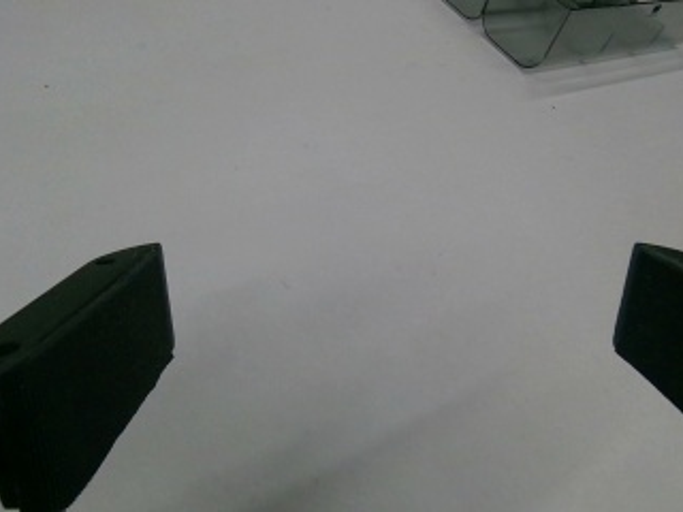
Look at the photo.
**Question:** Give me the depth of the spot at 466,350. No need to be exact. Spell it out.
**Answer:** six inches

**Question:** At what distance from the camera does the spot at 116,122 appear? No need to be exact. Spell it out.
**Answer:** eight inches

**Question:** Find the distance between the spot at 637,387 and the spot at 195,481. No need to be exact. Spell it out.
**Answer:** six inches

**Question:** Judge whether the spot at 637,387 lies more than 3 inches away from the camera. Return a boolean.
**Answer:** true

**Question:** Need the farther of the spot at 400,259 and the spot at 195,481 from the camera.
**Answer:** the spot at 400,259

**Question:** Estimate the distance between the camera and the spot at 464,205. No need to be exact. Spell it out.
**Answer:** eight inches

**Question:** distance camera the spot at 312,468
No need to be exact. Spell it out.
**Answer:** five inches

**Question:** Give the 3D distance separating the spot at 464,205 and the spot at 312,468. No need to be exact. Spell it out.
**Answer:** five inches

